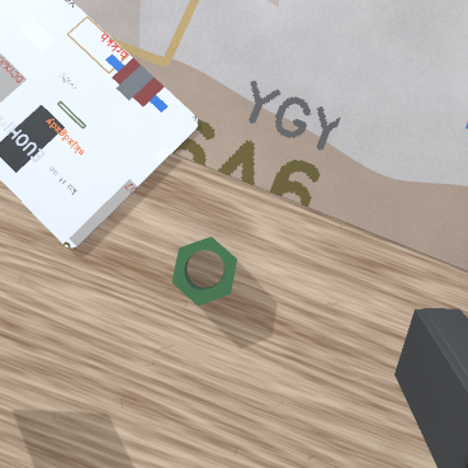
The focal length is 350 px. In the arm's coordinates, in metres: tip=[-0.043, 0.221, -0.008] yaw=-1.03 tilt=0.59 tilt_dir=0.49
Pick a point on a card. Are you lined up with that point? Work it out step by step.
Card: pixel (42, 97)
Where the gripper would land: (189, 319)
Offset right in the image ≈ -0.047 m
Offset up in the image ≈ 0.065 m
Image right, in the arm's axes = (cos(yaw), sin(yaw)) = (cos(-1.03), sin(-1.03)) = (0.515, -0.857)
Image up, in the arm's axes = (-sin(yaw), cos(yaw)) = (0.857, 0.515)
Move = offset right × image right + offset up × image up = -0.047 × (0.515, -0.857) + 0.065 × (0.857, 0.515) = (0.032, 0.074) m
Target = tip + move = (-0.043, 0.221) + (0.032, 0.074) = (-0.011, 0.295) m
Length of the move = √(0.032² + 0.074²) = 0.081 m
Lined up (within 0.02 m)? 0.081 ≥ 0.02, so no
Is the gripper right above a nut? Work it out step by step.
Nut: pixel (190, 289)
Where the gripper would land: (189, 319)
Offset right in the image ≈ 0.001 m
Offset up in the image ≈ 0.010 m
Image right, in the arm's axes = (cos(yaw), sin(yaw)) = (cos(-1.03), sin(-1.03)) = (0.515, -0.857)
Image up, in the arm's axes = (-sin(yaw), cos(yaw)) = (0.857, 0.515)
Move = offset right × image right + offset up × image up = 0.001 × (0.515, -0.857) + 0.010 × (0.857, 0.515) = (0.009, 0.004) m
Target = tip + move = (-0.043, 0.221) + (0.009, 0.004) = (-0.034, 0.225) m
Length of the move = √(0.009² + 0.004²) = 0.010 m
Lined up (within 0.02 m)? 0.010 < 0.02, so yes
